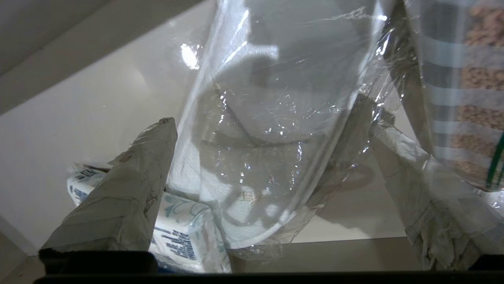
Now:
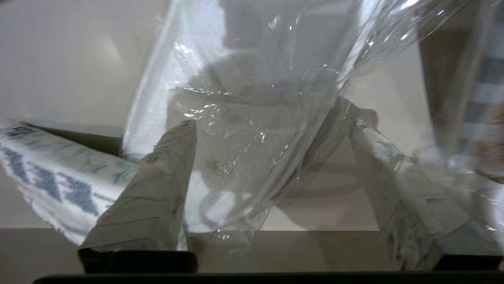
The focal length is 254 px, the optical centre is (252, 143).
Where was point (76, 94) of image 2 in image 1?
[126, 142]
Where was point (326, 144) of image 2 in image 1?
[344, 169]
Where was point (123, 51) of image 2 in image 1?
[162, 107]
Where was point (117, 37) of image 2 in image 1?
[157, 96]
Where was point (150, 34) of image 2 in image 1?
[183, 91]
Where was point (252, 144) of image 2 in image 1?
[278, 174]
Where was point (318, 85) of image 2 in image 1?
[329, 122]
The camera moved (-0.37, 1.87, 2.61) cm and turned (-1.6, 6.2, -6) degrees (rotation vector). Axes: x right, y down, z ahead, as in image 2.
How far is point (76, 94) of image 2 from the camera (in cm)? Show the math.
Same point in image 1: (126, 142)
Lens distortion: small
With the camera's turn undone = (126, 142) rotated by (1.6, -6.2, 6) degrees = (91, 119)
Disparity in y = 119 − 94 = 25 px
Pixels from centre = 119 − 143 = -24 px
Depth = (focal length × move down − pixels from centre × move ahead) ÷ disparity = (254 × 1.87 − (-24) × 2.61) ÷ 25 = (474.98 − (-62.64)) ÷ 25 = 537.62 ÷ 25 = 21.5 cm
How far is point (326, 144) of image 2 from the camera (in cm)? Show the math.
Same point in image 1: (344, 169)
Lens distortion: small
With the camera's turn undone = (344, 169) rotated by (1.6, -6.2, 6) degrees = (311, 169)
Disparity in y = 169 − 144 = 25 px
Pixels from centre = 169 − 143 = 26 px
Depth = (focal length × move down − pixels from centre × move ahead) ÷ disparity = (254 × 1.87 − 26 × 2.61) ÷ 25 = (474.98 − 67.86) ÷ 25 = 407.12 ÷ 25 = 16.3 cm
